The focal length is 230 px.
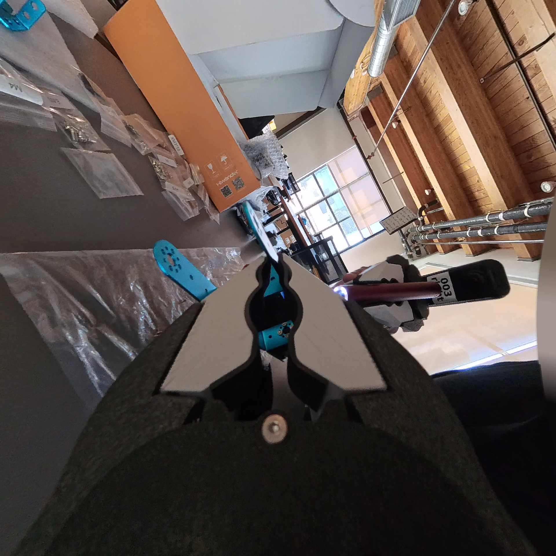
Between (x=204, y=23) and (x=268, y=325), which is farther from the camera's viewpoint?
(x=204, y=23)

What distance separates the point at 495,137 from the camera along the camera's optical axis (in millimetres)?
2903

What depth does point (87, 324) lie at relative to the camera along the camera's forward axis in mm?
132

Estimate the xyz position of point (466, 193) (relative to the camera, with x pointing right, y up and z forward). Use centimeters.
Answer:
(327.5, 147.8, 405.6)

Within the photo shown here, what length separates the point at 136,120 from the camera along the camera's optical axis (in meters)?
0.29

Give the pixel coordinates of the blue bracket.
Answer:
(272,288)

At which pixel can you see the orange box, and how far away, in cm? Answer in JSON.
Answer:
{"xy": [180, 99], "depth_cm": 34.9}

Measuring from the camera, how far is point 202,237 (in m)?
0.31

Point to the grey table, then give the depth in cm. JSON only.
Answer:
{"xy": [60, 216], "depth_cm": 14.6}

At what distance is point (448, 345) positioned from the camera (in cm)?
244.3

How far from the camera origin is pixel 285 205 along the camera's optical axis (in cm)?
238.8

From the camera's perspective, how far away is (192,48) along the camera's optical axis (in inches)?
12.78

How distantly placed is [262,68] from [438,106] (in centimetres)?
463.1

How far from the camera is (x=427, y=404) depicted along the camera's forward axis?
2.37 inches

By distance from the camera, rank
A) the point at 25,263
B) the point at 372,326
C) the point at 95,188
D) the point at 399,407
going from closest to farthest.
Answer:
the point at 399,407 → the point at 372,326 → the point at 25,263 → the point at 95,188

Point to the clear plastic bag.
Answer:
(90, 301)

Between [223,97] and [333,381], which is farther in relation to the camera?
[223,97]

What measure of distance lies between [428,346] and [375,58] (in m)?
4.12

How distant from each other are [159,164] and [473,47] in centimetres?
431.3

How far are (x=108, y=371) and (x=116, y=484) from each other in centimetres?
10.7

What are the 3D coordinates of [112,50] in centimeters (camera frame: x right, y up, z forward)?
(-23.2, 32.0, 32.8)
